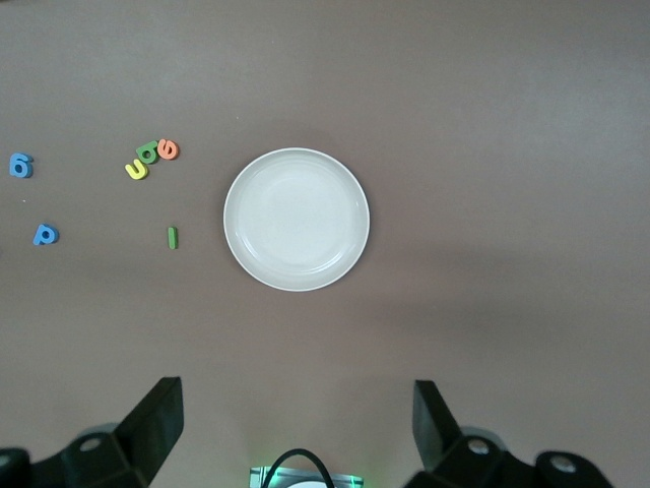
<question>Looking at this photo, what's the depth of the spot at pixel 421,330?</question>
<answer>roughly 0.60 meters</answer>
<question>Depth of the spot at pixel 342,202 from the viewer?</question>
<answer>roughly 0.55 meters</answer>
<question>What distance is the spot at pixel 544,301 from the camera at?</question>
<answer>roughly 0.59 meters</answer>
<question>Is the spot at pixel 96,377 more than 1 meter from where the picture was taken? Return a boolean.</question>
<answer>false</answer>
